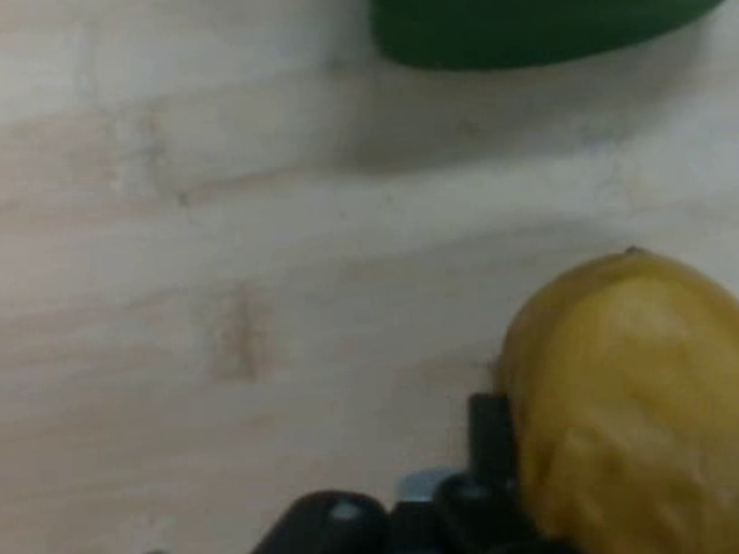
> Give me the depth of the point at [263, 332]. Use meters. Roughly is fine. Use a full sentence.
Relative to the camera, the point at [263, 332] sits at a depth of 0.26 m.
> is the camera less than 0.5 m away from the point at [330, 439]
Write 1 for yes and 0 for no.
1
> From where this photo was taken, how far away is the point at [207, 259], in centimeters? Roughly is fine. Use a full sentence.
Measured from the camera, the point at [207, 259] is 26 cm away.
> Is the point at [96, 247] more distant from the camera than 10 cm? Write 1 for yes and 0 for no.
1
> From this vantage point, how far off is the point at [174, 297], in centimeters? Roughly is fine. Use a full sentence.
Relative to the camera, the point at [174, 297] sits at a depth of 26 cm.
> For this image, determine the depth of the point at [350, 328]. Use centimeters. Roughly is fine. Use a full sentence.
From the viewpoint of this photo, the point at [350, 328] is 26 cm away.
